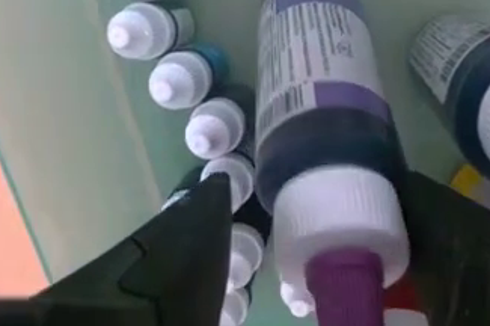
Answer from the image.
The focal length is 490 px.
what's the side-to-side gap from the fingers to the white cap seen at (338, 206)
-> 0.2 cm to the right
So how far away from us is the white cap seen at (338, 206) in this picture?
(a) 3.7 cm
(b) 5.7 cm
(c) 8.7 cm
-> c
